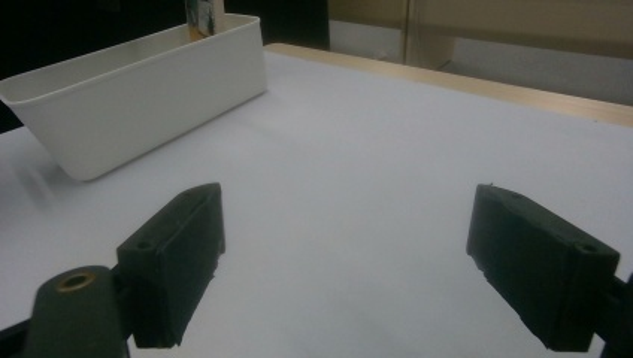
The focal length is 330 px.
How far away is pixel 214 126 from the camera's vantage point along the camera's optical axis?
40.0 centimetres

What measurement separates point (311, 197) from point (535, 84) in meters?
2.096

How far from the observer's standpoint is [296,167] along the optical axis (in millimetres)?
319

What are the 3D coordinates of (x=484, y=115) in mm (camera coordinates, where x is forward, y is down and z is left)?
(360, -71, -188)

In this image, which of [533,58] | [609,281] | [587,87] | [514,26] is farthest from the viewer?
[533,58]

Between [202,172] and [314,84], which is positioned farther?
[314,84]

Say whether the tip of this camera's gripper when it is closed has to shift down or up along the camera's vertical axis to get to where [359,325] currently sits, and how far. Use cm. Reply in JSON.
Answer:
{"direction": "down", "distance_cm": 8.1}

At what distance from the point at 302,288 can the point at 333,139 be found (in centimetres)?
18.1

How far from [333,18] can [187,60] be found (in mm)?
1885

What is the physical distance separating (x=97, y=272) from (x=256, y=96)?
411 millimetres

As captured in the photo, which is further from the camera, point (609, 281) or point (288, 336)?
point (288, 336)

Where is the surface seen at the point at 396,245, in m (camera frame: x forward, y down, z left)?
(0.235, 0.048, -0.058)

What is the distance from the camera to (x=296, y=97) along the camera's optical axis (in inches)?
17.31

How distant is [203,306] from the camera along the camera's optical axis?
0.694ft

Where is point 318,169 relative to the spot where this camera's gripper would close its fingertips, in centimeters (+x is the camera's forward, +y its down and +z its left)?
(20.1, -1.6, 0.6)

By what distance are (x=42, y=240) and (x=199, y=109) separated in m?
0.200

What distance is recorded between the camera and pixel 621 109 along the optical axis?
0.377m

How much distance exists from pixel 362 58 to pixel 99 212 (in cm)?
47.3

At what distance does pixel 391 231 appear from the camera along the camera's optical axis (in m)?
0.245

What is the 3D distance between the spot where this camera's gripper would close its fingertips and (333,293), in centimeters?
12.0

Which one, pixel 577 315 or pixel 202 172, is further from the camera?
pixel 202 172

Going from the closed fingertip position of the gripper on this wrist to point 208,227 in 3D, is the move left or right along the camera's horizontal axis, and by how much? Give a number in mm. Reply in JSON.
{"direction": "left", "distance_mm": 37}

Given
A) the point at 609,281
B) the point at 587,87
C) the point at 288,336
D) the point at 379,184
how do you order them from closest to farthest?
the point at 609,281 → the point at 288,336 → the point at 379,184 → the point at 587,87

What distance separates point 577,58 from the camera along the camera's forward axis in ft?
6.502

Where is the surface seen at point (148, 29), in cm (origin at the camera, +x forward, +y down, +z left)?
(80.5, -37.5, 41.8)

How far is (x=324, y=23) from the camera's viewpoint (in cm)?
140.3

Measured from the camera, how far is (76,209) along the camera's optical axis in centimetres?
30.1
